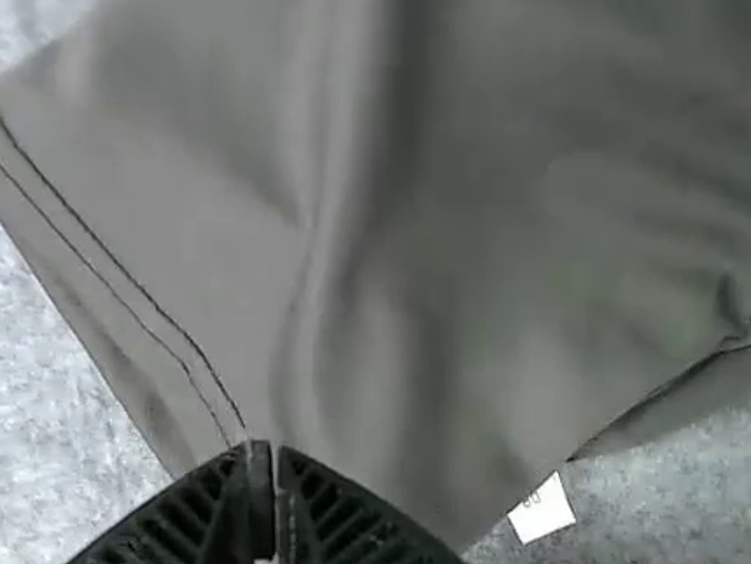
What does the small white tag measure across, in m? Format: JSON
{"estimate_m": 0.016}
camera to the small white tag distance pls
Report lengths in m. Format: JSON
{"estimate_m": 0.217}
